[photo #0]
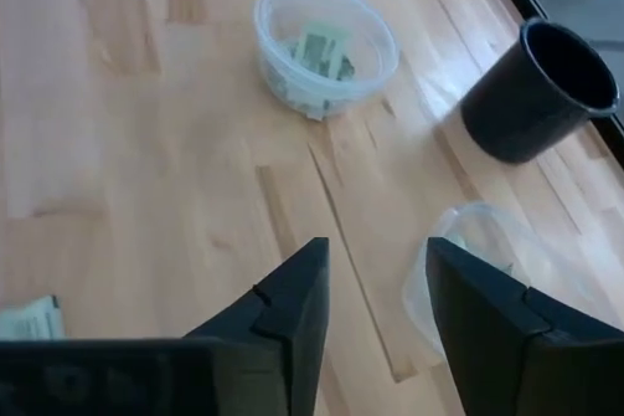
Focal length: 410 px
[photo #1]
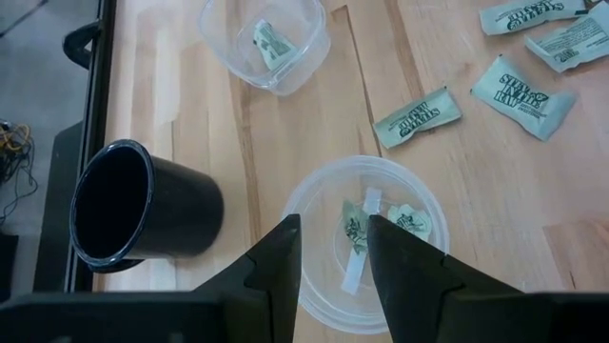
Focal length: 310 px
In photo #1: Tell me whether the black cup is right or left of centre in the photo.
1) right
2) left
2)
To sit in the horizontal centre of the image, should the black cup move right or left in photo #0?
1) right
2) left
2)
